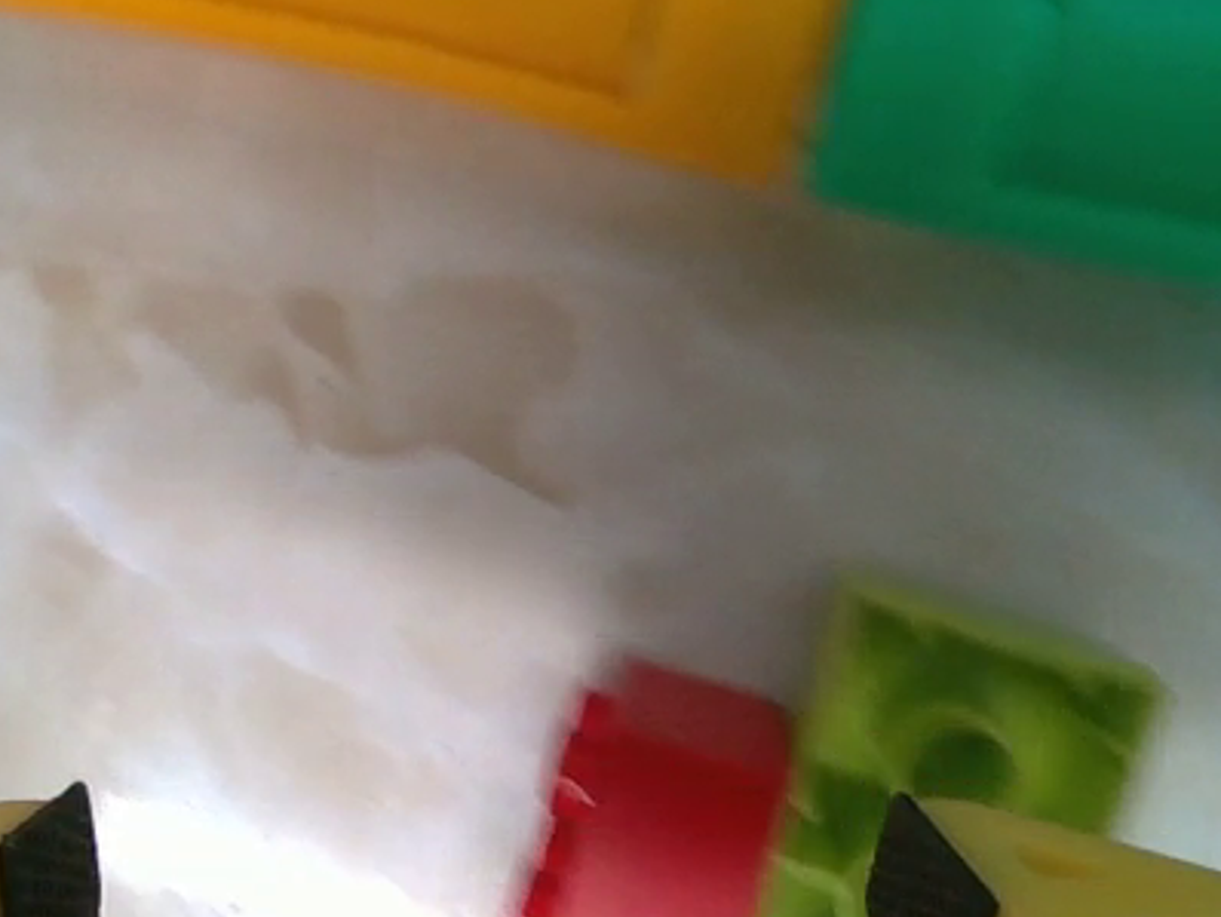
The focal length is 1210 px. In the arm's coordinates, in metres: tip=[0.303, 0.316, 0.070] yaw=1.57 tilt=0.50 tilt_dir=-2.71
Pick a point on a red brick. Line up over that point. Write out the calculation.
Red brick: at (673, 854)
Where the gripper would land: (558, 732)
Offset right in the picture ≈ 0.013 m
Offset up in the picture ≈ -0.009 m
Picture right, in the arm's axes = (cos(yaw), sin(yaw)) = (cos(1.57), sin(1.57)) = (0.001, 1.000)
Picture up, in the arm's axes = (-sin(yaw), cos(yaw)) = (-1.000, 0.001)
Move = offset right × picture right + offset up × picture up = 0.013 × (0.001, 1.000) + (-0.009) × (-1.000, 0.001) = (0.009, 0.013) m
Target = tip + move = (0.303, 0.316) + (0.009, 0.013) = (0.312, 0.329) m
Distance to move = √(0.009² + 0.013²) = 0.016 m
Lined up before the move (within 0.02 m)? 0.016 < 0.02, so yes
